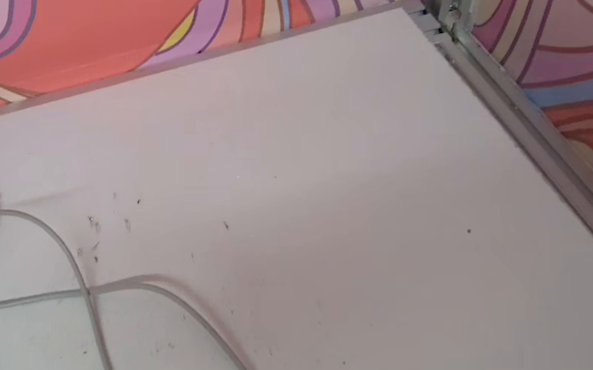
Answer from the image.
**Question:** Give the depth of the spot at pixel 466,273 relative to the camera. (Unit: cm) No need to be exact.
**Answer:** about 34 centimetres

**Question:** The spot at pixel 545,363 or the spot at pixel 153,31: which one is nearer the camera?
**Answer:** the spot at pixel 545,363

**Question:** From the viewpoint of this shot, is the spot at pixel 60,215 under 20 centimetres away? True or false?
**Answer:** false

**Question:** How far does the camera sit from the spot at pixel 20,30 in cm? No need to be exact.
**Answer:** about 42 centimetres

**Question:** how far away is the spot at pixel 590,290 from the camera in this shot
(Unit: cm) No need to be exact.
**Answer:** about 34 centimetres

